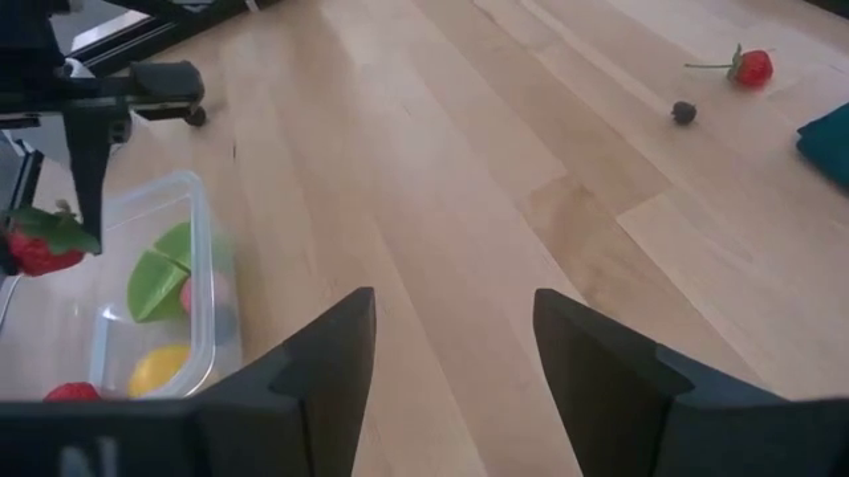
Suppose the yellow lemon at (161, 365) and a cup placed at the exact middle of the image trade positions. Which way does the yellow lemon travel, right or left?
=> right
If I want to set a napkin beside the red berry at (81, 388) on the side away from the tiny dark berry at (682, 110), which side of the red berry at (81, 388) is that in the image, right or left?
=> left
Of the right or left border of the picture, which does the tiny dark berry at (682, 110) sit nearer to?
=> right
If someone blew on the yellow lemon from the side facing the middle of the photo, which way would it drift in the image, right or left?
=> left
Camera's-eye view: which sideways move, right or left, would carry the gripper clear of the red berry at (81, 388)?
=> right
